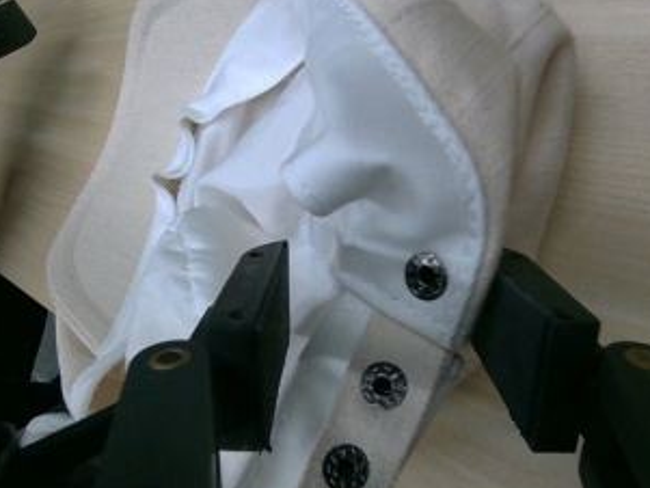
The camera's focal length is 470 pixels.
How far is the snap strap at pixel (391, 355) from me, looking through this camera? (in centimetres) Just the number. 8.7
How far is point (18, 411) from me, looking through this camera? (in centimetres) Just the number. 42.7
How far is point (396, 217) from me, looking through this camera? (in centimetres) Just the number. 8.5
How far is point (89, 262) from me, looking through this camera? (in centimetres) Just the number. 29.9
